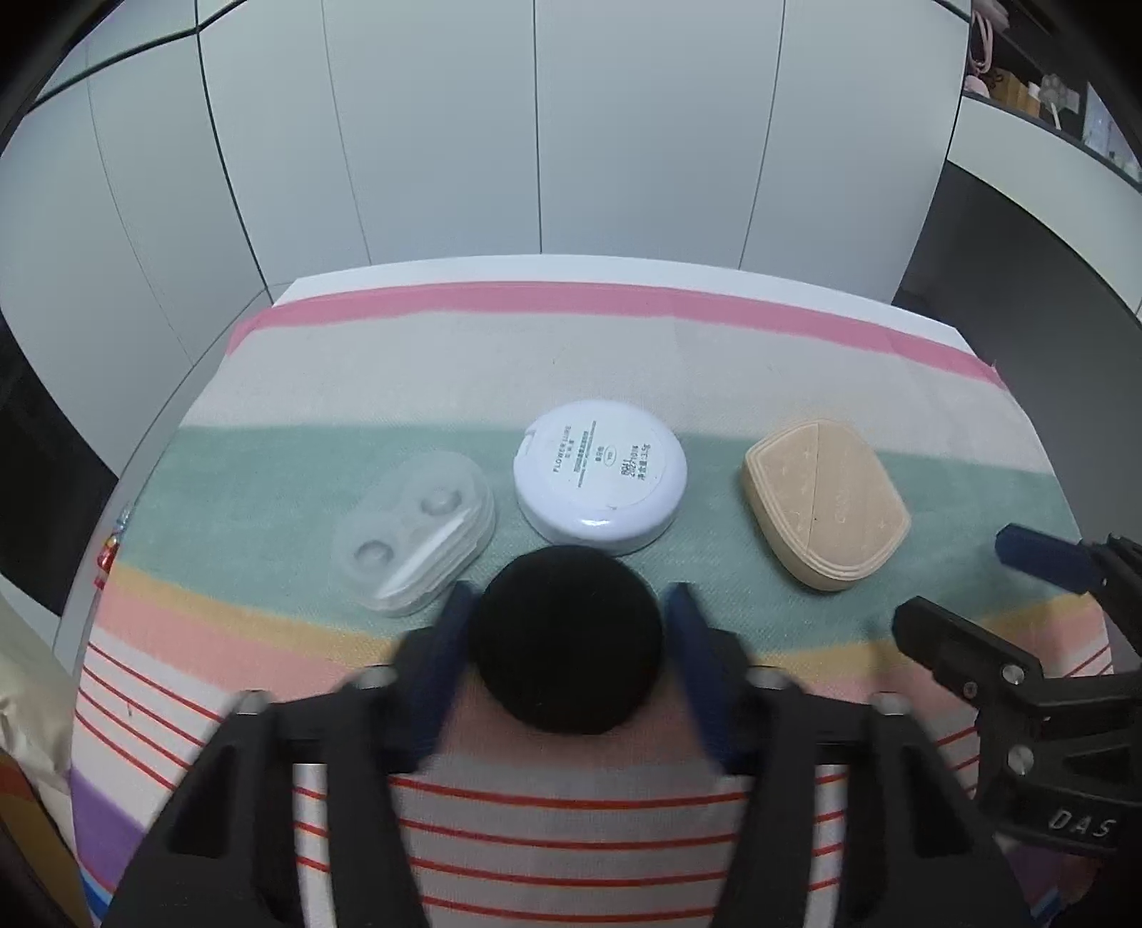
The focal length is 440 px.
Starting your eye at the black round puff in the image and moving it to the tan compact at 824,503, does your gaze move right or left?
right

With x set to the tan compact at 824,503's center column, would img[:, :x] contain the white round compact at 602,476's center?
yes

